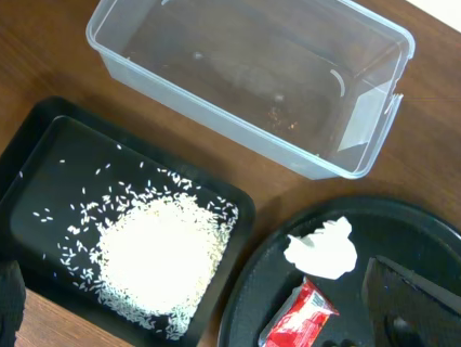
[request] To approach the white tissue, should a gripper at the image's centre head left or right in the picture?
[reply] Right.
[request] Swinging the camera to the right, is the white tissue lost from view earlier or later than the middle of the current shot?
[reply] Later.
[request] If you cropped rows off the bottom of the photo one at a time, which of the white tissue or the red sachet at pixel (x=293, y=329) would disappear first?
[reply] The red sachet.
